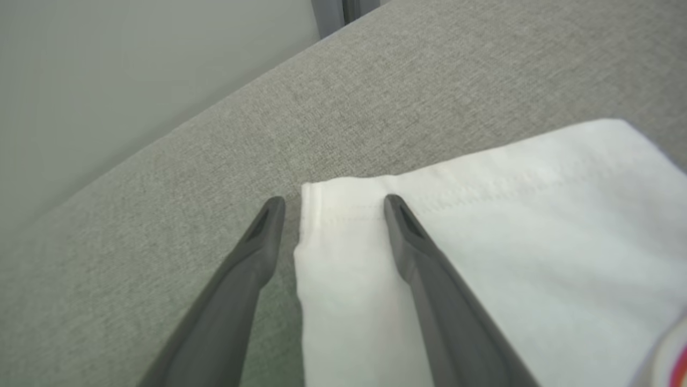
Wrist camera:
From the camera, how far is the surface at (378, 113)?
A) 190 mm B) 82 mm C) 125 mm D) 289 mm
C

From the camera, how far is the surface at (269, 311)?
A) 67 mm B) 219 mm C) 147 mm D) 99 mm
D

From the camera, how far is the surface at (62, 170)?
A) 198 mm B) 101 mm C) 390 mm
C

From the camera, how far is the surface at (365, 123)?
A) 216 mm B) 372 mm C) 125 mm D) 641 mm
C

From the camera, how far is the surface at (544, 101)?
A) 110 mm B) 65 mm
A

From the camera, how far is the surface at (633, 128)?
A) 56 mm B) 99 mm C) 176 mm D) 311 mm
B

